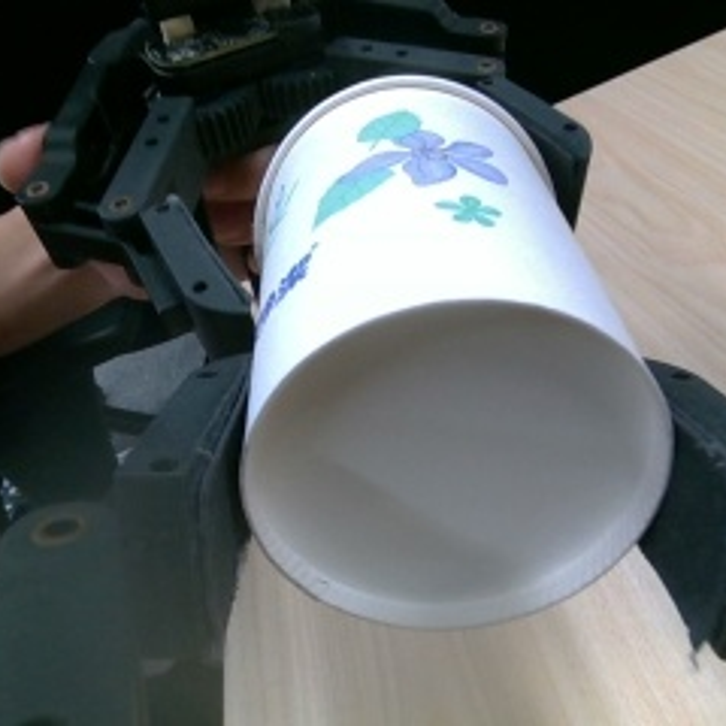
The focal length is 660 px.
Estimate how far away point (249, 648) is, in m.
0.236
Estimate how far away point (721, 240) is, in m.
0.309
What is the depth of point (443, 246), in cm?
6.5
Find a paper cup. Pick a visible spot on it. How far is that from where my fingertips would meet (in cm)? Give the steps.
Where the fingertips would meet: pixel (428, 400), depth ≈ 11.2 cm
Paper cup: pixel (461, 431), depth ≈ 6.6 cm
Ahead = object depth − fingertip depth = 6.6 − 11.2 = -4.6 cm
Right of the fingertips ≈ 0.0 cm
Down from the fingertips ≈ 0.0 cm
Straight-line distance = √(ahead² + right² + down²) = √((-4.6)² + 0.0² + 0.0²) = 4.6 cm
